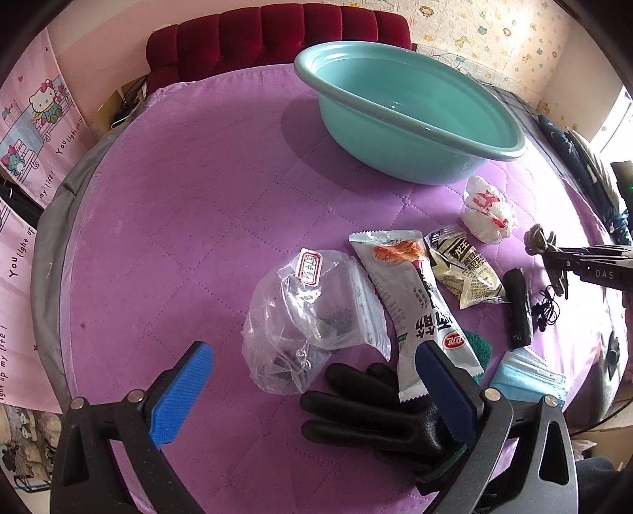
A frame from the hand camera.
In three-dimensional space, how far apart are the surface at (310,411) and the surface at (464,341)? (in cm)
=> 11.6
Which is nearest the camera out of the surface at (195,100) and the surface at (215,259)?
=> surface at (215,259)
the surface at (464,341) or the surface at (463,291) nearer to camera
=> surface at (464,341)
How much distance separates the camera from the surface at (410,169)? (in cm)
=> 20.1
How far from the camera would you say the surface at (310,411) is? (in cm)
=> 14.2
